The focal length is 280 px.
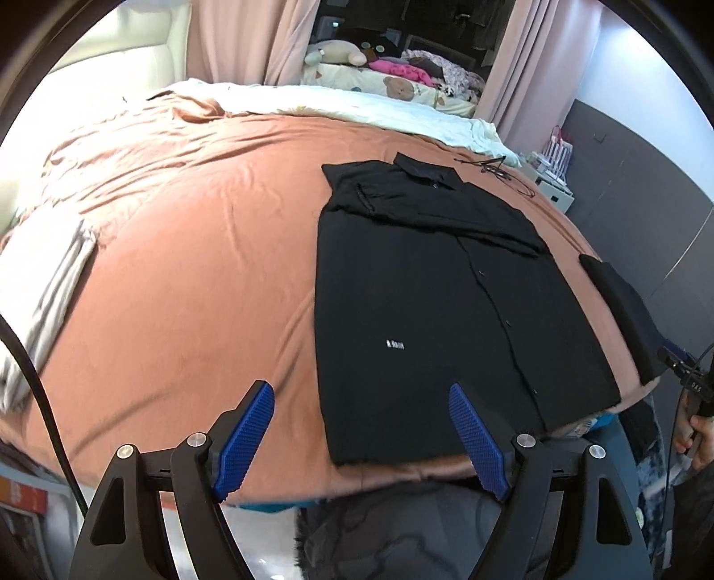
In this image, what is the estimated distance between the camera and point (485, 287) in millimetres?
372

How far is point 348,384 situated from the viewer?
9.49 inches

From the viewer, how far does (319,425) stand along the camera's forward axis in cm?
22.0

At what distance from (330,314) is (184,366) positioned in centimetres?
15.9

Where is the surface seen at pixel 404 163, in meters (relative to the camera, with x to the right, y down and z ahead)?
(0.112, -0.357, 0.608)

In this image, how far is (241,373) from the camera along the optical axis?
0.23 metres

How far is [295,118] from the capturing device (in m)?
0.76

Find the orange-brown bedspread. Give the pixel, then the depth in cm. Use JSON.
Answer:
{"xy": [201, 250], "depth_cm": 31.4}

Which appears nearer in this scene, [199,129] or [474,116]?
[199,129]

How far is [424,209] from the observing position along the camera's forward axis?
1.519ft

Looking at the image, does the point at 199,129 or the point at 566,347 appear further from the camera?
the point at 199,129

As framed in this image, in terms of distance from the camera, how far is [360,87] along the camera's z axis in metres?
1.19

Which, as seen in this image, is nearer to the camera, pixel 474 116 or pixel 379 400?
pixel 379 400

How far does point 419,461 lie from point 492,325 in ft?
0.64

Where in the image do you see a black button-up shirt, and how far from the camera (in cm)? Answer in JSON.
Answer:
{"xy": [424, 312], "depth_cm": 31.3}

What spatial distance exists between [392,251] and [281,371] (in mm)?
225

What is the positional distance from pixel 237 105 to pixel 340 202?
0.74 m

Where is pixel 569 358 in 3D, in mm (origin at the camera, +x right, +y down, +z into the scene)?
(324, 79, 325)

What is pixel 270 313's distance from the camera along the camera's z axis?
281 millimetres

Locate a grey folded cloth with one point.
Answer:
[49, 285]
